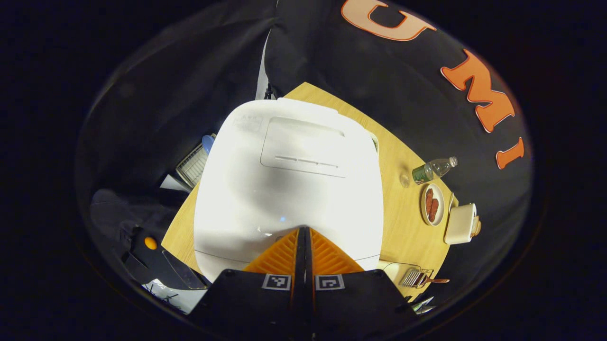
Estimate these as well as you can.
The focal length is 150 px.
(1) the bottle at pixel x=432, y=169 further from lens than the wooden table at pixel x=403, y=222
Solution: no
